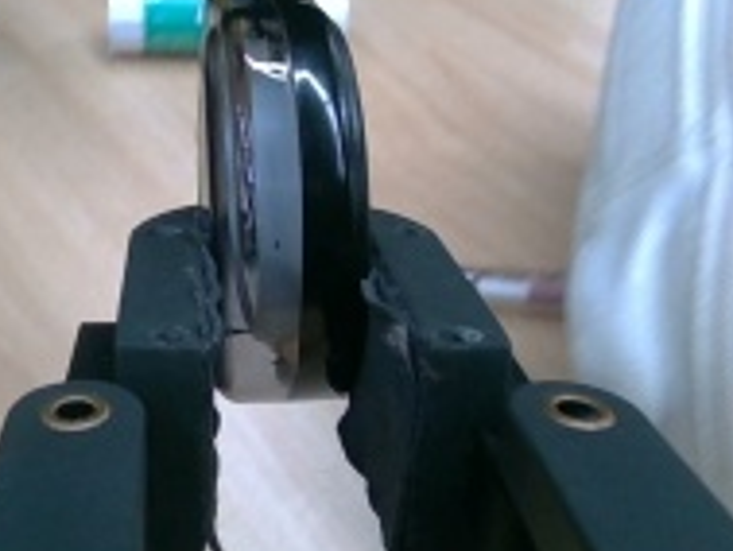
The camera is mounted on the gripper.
how far away is the spot at pixel column 230, row 114 from the camera in this shot
A rough figure will do. Reply in plain English.
Its depth is about 0.09 meters.
Find the distance between the spot at pixel column 312, row 382 and the camera. A rough figure will do. Reply in plain English.
Roughly 0.09 meters.
Which has the larger distance to the camera, the spot at pixel column 366, row 409 or the spot at pixel column 288, row 549? Reply in plain English.
The spot at pixel column 288, row 549 is more distant.
